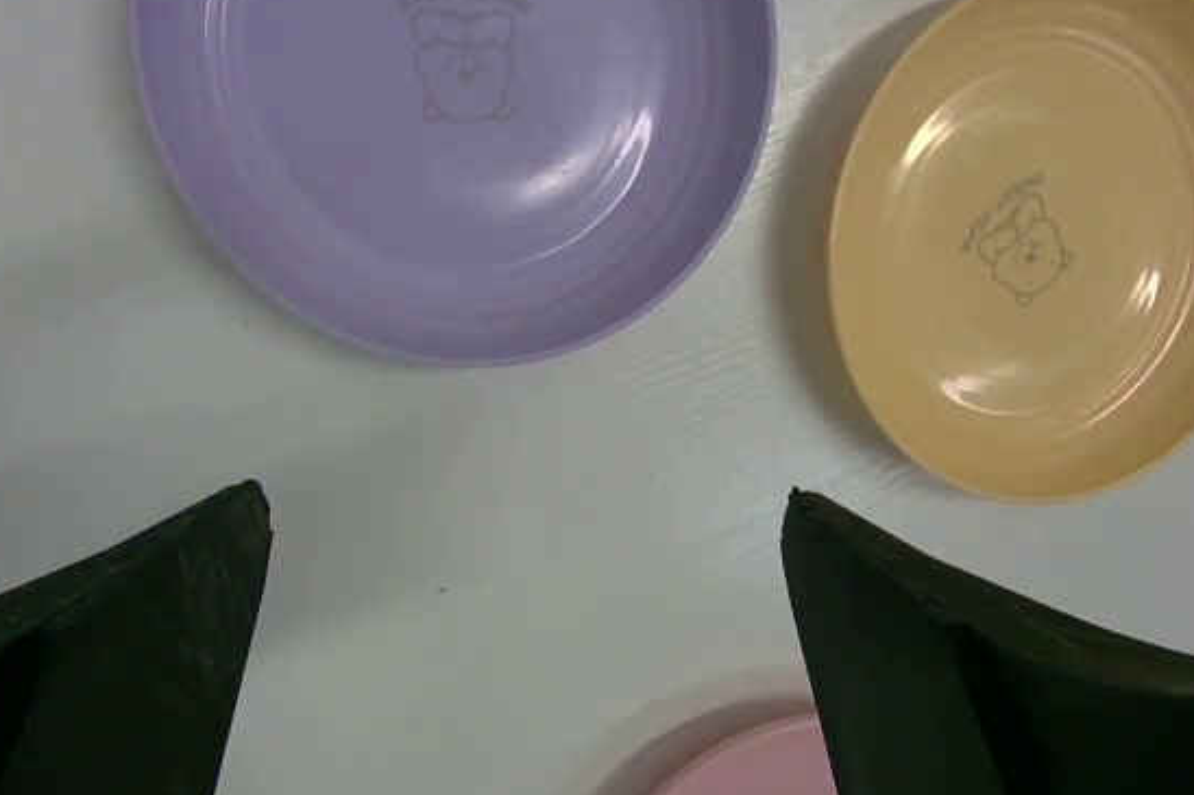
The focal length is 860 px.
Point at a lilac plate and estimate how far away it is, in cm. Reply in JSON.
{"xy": [463, 109], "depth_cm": 28.3}
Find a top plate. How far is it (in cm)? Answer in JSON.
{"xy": [1044, 249], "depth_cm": 33.9}
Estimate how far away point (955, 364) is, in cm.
34.0
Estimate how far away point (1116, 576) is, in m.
0.378
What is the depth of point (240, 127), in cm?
26.6
